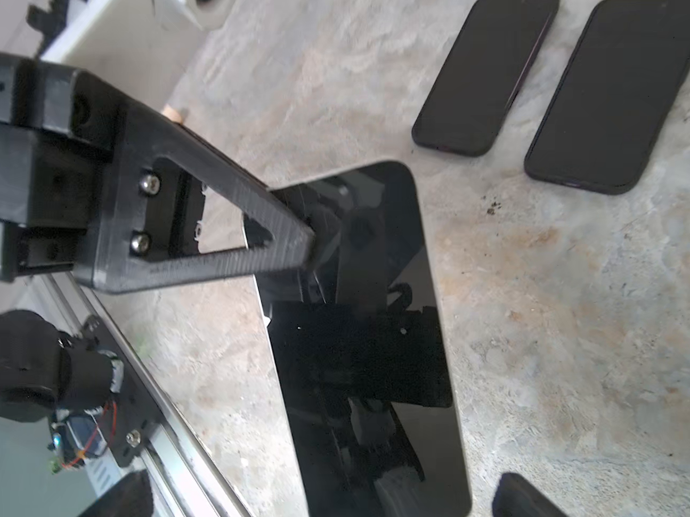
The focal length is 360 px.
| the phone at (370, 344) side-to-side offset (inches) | 1 to the right |
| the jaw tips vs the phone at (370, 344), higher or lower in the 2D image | lower |
